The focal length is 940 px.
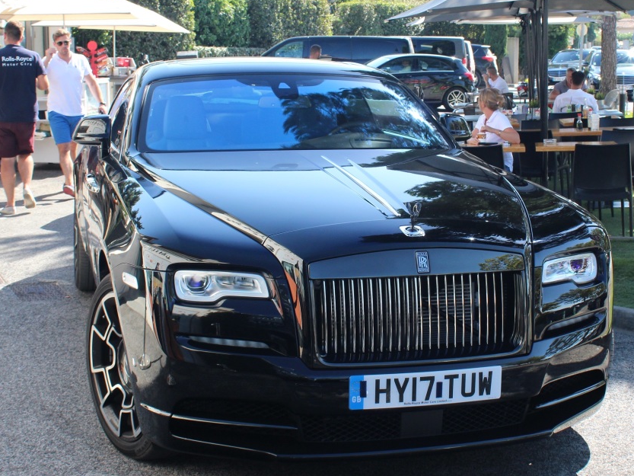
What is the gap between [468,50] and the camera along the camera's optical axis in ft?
87.2

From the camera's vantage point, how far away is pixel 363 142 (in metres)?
4.96

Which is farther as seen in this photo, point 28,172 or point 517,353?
point 28,172

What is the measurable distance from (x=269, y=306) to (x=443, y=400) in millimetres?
699

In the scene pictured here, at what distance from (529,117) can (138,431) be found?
975 cm

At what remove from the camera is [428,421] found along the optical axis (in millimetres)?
3349

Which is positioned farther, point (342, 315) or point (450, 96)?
point (450, 96)

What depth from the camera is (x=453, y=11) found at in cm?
1343

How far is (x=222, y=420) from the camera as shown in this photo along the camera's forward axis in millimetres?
3365

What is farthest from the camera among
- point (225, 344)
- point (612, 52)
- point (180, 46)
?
point (180, 46)

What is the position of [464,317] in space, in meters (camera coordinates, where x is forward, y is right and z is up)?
(3.40, 0.54, -0.29)

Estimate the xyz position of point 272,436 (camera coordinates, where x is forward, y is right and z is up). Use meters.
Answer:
(3.37, -0.16, -0.71)

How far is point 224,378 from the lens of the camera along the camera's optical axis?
3296 mm

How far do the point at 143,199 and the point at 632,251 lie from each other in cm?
498

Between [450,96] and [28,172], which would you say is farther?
[450,96]

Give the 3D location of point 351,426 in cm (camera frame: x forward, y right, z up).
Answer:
(337, 12, -67)

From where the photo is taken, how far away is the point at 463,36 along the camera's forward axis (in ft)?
136

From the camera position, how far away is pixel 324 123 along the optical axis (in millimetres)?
5044

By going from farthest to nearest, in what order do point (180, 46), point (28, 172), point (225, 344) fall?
point (180, 46) → point (28, 172) → point (225, 344)

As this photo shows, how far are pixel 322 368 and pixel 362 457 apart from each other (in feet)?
1.13

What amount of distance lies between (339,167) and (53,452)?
69.2 inches

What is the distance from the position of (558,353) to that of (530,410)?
240 millimetres

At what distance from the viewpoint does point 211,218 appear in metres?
3.64
